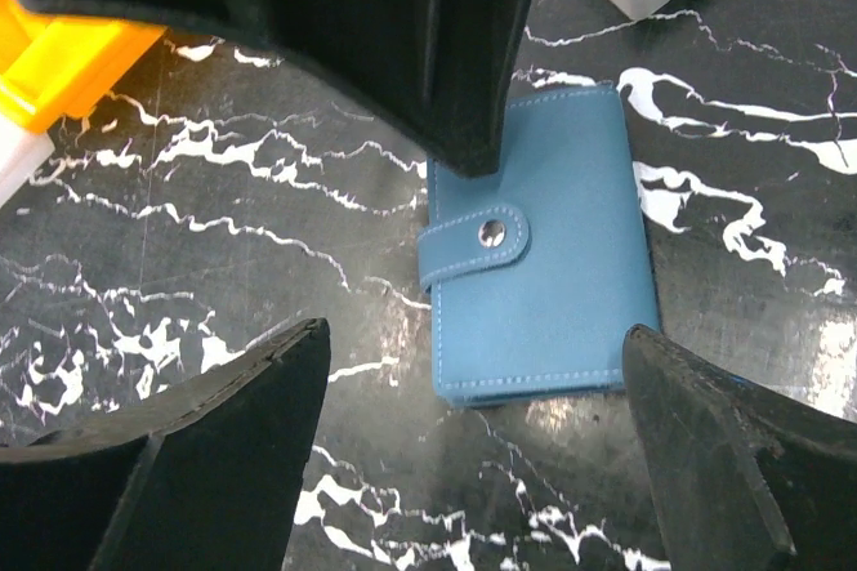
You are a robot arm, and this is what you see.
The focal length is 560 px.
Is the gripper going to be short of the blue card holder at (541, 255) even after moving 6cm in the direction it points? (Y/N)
N
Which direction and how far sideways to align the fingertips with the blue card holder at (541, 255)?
Right by 2.2cm
